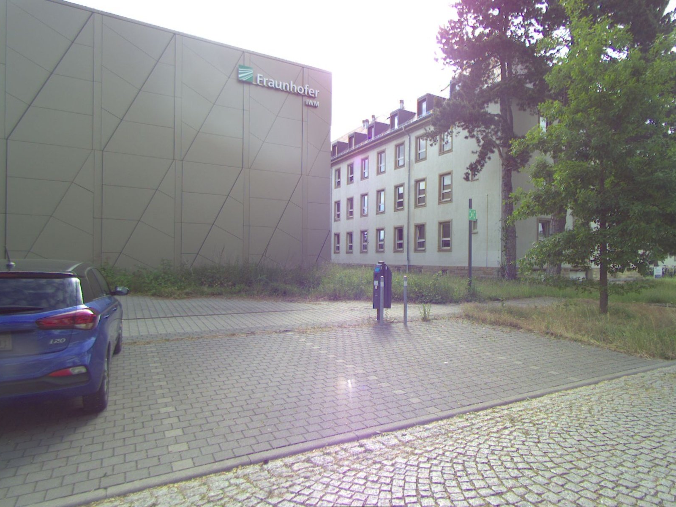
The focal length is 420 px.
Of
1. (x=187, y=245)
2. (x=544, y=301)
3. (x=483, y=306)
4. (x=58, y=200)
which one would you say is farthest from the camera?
(x=187, y=245)

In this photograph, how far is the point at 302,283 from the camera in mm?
15112

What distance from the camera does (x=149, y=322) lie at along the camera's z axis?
8998mm

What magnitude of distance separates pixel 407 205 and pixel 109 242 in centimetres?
2327

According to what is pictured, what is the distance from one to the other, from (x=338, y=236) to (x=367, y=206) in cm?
665

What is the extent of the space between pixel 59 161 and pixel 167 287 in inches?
257

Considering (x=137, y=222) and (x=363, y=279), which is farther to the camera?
(x=137, y=222)

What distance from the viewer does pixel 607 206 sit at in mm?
9481

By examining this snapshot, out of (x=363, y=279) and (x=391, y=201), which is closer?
(x=363, y=279)

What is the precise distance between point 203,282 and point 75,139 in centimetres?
704

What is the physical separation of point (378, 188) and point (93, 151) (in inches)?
1025

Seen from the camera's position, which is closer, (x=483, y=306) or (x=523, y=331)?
(x=523, y=331)

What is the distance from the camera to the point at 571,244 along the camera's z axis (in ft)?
32.4

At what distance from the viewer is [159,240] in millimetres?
16947

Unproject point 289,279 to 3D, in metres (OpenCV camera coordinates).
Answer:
(-1.69, 0.87, 14.82)

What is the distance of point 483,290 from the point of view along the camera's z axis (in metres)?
15.1

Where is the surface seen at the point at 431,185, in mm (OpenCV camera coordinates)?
(7183, -5014, 31495)

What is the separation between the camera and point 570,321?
8.90 metres

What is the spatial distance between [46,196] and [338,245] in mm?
31808

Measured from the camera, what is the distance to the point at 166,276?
48.9 ft

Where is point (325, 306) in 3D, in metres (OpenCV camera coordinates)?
(-0.32, 1.42, 11.56)

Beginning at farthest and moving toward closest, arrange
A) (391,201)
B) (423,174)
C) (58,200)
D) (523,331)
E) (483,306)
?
1. (391,201)
2. (423,174)
3. (58,200)
4. (483,306)
5. (523,331)

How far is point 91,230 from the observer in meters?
15.9
